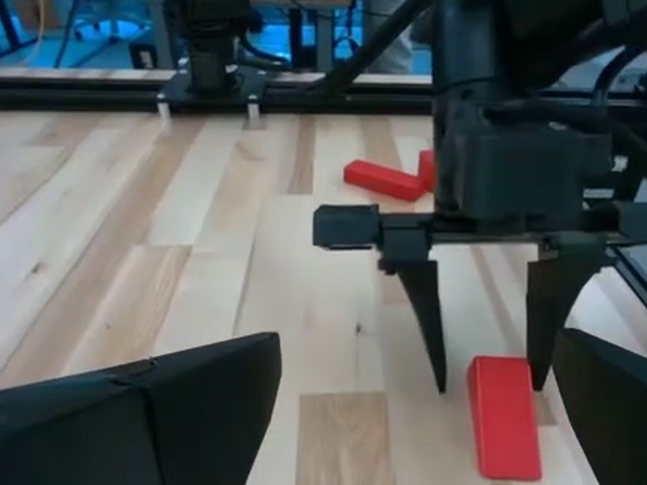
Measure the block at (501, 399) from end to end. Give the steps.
Physical size: about 6.0 cm
Endpoints: (496, 356), (511, 479)
Size in the image = sqrt((511 - 496)^2 + (479 - 356)^2) = 124 px
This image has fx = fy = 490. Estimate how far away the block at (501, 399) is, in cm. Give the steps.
Distance = focal length * physical size / size in the image = 490 * 6.0 / 124 = 23.7 cm
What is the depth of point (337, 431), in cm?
24.3
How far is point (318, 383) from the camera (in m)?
0.27
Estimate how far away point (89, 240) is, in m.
0.37
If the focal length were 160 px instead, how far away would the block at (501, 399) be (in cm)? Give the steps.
Distance = focal length * physical size / size in the image = 160 * 6.0 / 124 = 7.7 cm
